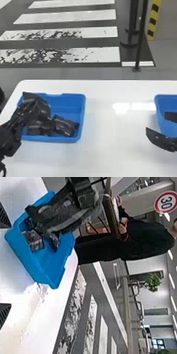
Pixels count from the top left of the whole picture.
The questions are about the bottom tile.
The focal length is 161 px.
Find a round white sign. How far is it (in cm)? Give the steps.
Pixel: (167, 201)
Endpoints: (166, 191), (166, 212)
Span in the image = 212 − 191 = 21 px
Actual span ≈ 39.8 cm
Depth = focal length × actual span / span in the image = 161 × 39.8 / 21 = 305.1 cm
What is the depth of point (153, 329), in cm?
861.3
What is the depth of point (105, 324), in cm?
395.8
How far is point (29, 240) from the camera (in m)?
0.475
